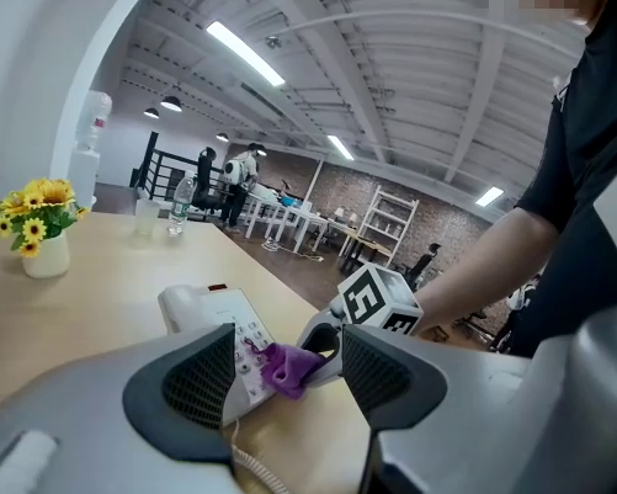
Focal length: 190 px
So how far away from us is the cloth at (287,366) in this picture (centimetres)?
Looks like 21.3 cm.
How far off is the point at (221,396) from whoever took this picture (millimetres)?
Close to 68 mm.
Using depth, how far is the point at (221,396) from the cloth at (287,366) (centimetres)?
About 16.8 cm.
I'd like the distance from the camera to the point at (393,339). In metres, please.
About 0.071 m.
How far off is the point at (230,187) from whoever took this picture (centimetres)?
Close to 304.1 cm.
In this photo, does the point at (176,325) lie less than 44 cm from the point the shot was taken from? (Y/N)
Y
